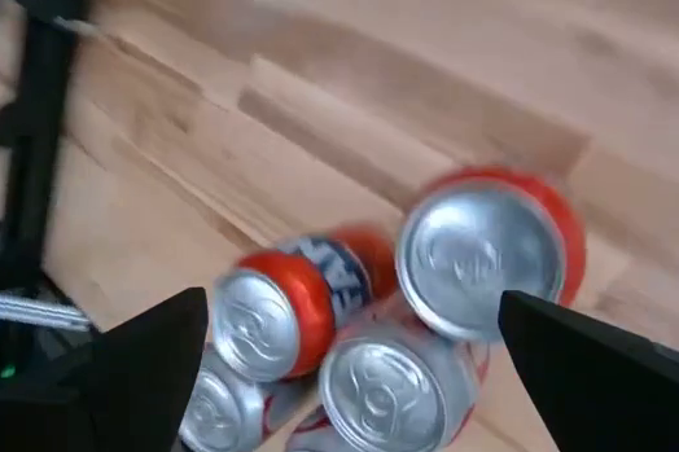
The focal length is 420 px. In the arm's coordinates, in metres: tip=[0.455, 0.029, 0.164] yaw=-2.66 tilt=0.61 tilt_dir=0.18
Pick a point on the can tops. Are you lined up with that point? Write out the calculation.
Can tops: at (491, 253)
Spot straight below the gripper: (428, 266)
Error right in the picture ≈ 0.021 m
Error up in the picture ≈ 0.007 m
Picture right, in the arm's axes = (cos(yaw), sin(yaw)) = (cos(-2.66), sin(-2.66)) = (-0.886, -0.463)
Picture up, in the arm's axes = (-sin(yaw), cos(yaw)) = (0.463, -0.886)
Move = error right × picture right + error up × picture up = 0.021 × (-0.886, -0.463) + 0.007 × (0.463, -0.886) = (-0.015, -0.016) m
New position = tip + move = (0.455, 0.029) + (-0.015, -0.016) = (0.440, 0.013) m
Distance to move = √((-0.015)² + (-0.016)²) = 0.022 m
Lined up (within 0.02 m)? 0.022 ≥ 0.02, so no
